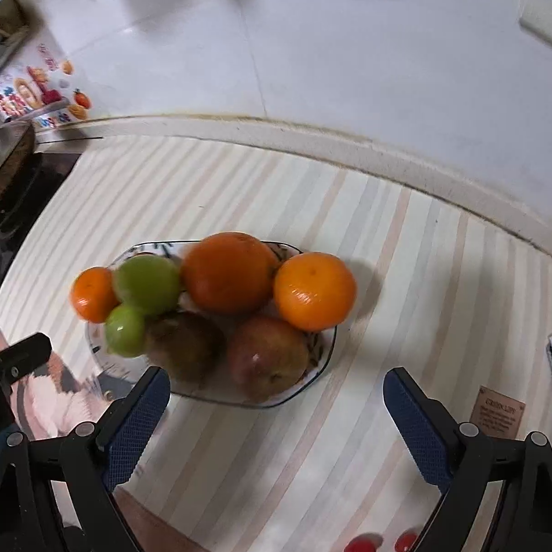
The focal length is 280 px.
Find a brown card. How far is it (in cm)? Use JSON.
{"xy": [497, 413], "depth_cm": 20.5}
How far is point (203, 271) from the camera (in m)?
0.220
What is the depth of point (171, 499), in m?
0.221
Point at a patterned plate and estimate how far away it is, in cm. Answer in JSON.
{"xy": [217, 388], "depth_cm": 24.1}
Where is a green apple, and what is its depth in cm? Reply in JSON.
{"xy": [146, 281], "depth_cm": 21.3}
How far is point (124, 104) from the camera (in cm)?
39.3
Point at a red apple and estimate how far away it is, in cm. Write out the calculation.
Location: (266, 351)
Edge pixels: (235, 382), (297, 329)
Size in pixels = √((297 - 235)² + (382 - 329)²) = 82 px
Physical size ≈ 6.3 cm
Depth = focal length × physical size / size in pixels = 280 × 6.3 / 82 = 21.5 cm
